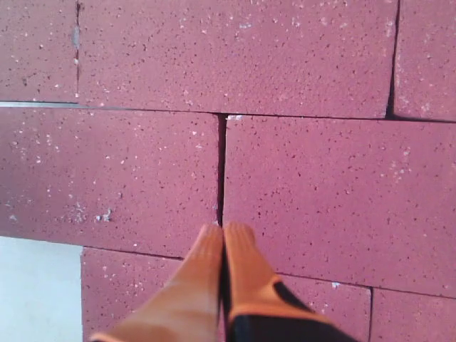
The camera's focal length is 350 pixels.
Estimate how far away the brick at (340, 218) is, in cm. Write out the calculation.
True size ≈ 11.8 cm
Edge pixels: (338, 281), (344, 121)
Apparent size = √((344 - 338)² + (281 - 121)²) = 160 px
Depth = focal length · true size / apparent size = 350 · 11.8 / 160 = 25.8 cm
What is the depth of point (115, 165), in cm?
29.4
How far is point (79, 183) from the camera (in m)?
0.304
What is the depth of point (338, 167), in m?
0.251
